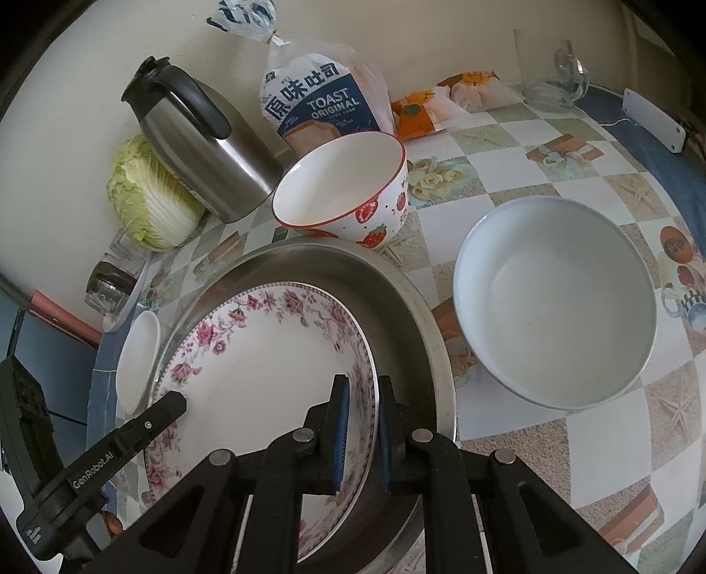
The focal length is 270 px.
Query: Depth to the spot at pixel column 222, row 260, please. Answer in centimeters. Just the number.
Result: 31.6
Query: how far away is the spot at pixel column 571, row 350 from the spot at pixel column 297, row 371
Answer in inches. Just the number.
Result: 6.4
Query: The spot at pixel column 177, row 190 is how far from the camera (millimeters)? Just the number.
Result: 324
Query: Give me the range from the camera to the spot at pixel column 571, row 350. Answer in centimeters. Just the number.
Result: 11.5
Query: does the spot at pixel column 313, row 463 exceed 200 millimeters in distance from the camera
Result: No
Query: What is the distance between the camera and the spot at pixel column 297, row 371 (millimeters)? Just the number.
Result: 161
